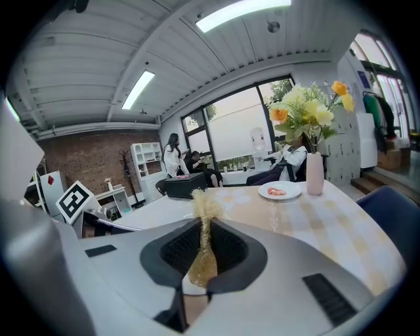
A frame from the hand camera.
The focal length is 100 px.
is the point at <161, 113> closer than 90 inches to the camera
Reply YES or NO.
NO.
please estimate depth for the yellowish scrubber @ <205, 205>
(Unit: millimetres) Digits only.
107
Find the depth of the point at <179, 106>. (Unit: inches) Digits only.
107.3
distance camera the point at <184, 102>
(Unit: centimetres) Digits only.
261.7
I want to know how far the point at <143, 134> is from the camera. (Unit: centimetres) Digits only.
303.2
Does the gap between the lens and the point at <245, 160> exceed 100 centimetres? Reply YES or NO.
YES.
